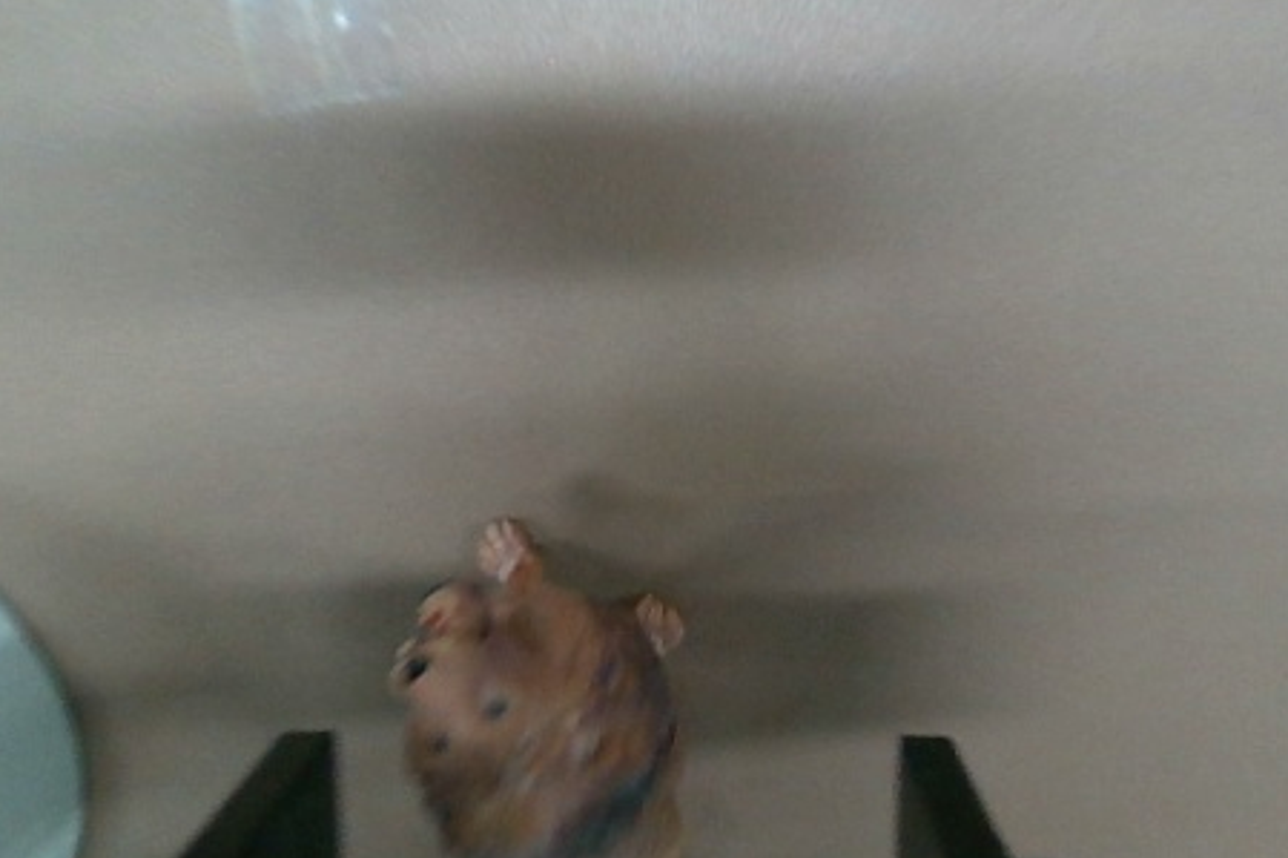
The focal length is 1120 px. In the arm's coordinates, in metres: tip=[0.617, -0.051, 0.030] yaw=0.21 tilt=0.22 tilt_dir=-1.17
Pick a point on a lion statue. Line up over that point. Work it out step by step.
Lion statue: at (543, 756)
Where the gripper would land: (619, 774)
Gap right in the image ≈ -0.008 m
Gap up in the image ≈ 0.025 m
Image right, in the arm's axes = (cos(yaw), sin(yaw)) = (cos(0.21), sin(0.21)) = (0.978, 0.208)
Image up, in the arm's axes = (-sin(yaw), cos(yaw)) = (-0.208, 0.978)
Move = gap right × image right + gap up × image up = -0.008 × (0.978, 0.208) + 0.025 × (-0.208, 0.978) = (-0.013, 0.023) m
New position = tip + move = (0.617, -0.051) + (-0.013, 0.023) = (0.604, -0.028) m
Distance to move = √((-0.013)² + 0.023²) = 0.026 m
Lined up already (within 0.02 m)? 0.026 ≥ 0.02, so no
